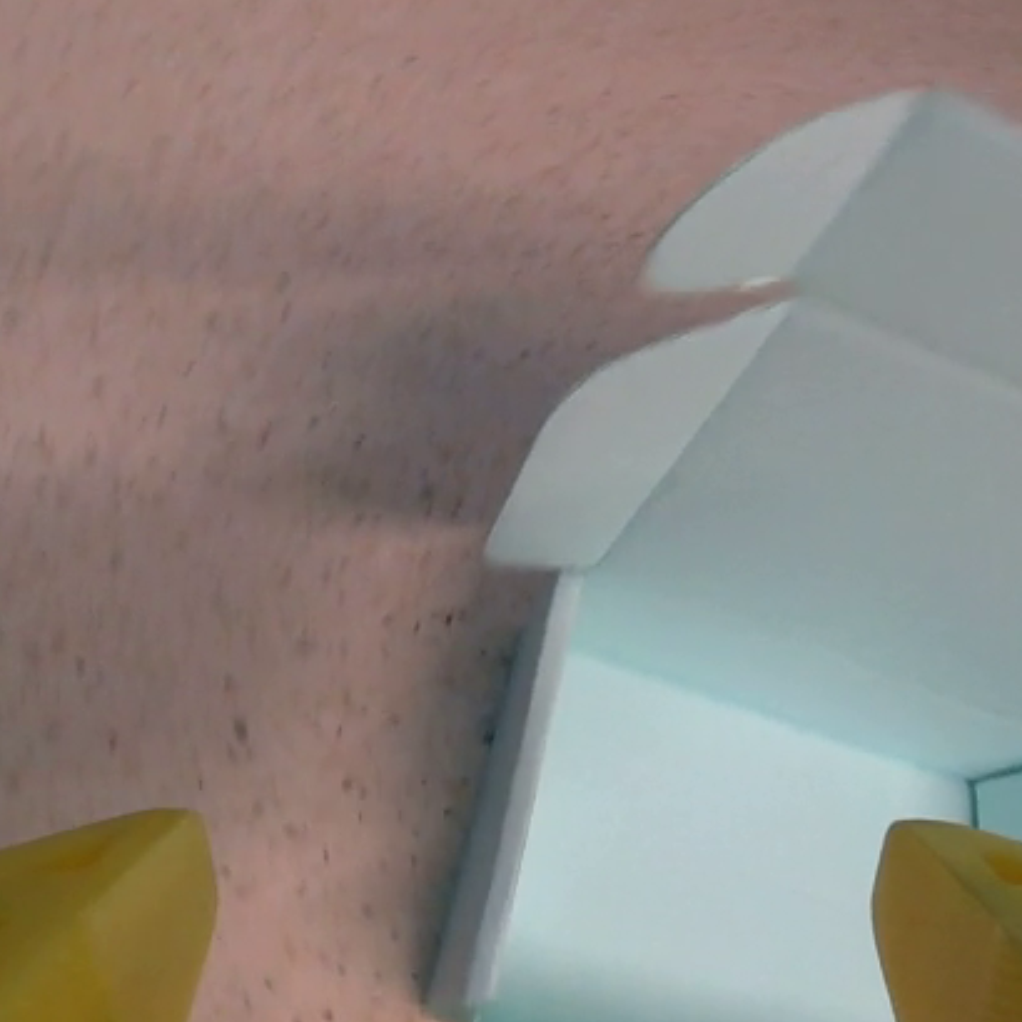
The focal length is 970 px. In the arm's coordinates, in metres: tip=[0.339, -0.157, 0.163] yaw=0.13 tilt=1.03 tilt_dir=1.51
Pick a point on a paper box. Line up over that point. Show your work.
Paper box: pixel (948, 522)
Going straight down, the gripper lands at: (339, 978)
Error right in the picture ≈ 0.100 m
Error up in the picture ≈ 0.080 m
Picture right, in the arm's axes = (cos(yaw), sin(yaw)) = (cos(0.13), sin(0.13)) = (0.992, 0.130)
Picture up, in the arm's axes = (-sin(yaw), cos(yaw)) = (-0.130, 0.992)
Move = error right * picture right + error up * picture up = 0.100 * (0.992, 0.130) + 0.080 * (-0.130, 0.992) = (0.089, 0.092) m
Goal = tip + move = (0.339, -0.157) + (0.089, 0.092) = (0.428, -0.065) m
Distance to move = sqrt(0.089^2 + 0.092^2) = 0.128 m
Lined up already (within 0.02 m)? 0.128 >= 0.02, so no
